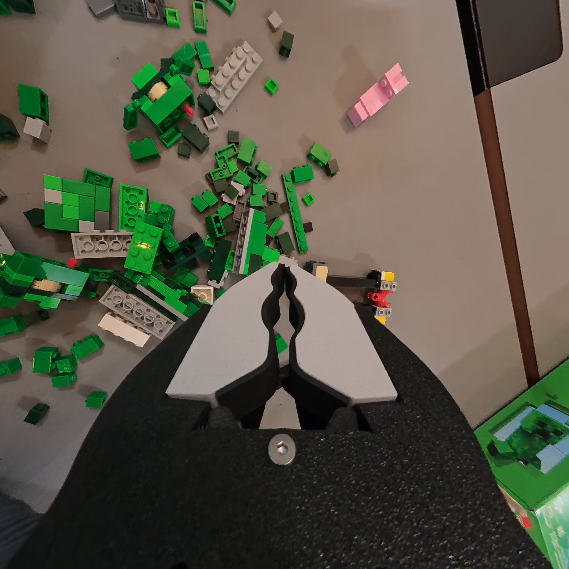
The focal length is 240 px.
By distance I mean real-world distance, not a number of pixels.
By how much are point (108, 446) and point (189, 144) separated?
0.186 meters

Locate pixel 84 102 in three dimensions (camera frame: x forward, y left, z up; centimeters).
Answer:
(15.6, 13.0, 11.9)

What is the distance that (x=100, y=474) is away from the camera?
0.049 m

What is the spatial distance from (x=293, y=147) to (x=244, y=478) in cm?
20.7

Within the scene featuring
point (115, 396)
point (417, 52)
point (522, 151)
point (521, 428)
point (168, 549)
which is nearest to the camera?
point (168, 549)

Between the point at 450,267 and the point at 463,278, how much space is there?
2.2 cm

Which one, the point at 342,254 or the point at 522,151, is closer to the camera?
the point at 342,254

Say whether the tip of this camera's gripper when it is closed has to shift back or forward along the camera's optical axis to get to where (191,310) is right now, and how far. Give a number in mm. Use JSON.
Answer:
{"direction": "forward", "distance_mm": 20}

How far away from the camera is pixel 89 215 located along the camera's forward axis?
158mm

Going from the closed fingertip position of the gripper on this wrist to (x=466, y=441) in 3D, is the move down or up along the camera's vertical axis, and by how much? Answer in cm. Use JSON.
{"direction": "down", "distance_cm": 4.6}

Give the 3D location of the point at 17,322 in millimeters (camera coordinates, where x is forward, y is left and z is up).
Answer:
(160, 180, -25)

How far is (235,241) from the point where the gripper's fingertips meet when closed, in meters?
0.067

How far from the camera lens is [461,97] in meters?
0.218

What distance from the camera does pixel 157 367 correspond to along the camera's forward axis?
0.070m

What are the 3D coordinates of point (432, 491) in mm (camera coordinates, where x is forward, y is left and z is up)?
(44, -27, -38)

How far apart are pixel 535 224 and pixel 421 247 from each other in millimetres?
148

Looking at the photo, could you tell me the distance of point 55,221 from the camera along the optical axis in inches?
5.86

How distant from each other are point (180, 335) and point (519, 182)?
0.349 metres

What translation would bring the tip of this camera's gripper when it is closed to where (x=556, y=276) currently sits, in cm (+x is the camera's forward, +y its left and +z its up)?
(14.1, -32.4, -0.1)

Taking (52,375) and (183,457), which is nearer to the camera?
(183,457)

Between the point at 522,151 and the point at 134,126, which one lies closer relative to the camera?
the point at 134,126

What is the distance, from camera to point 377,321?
88 mm

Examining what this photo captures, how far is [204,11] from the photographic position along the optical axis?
0.160 meters

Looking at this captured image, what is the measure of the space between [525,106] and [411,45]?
13.8 cm

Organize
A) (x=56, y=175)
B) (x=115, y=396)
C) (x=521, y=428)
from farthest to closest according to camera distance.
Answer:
(x=521, y=428), (x=56, y=175), (x=115, y=396)

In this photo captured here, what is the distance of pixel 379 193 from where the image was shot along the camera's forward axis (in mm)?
215

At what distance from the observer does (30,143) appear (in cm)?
15.2
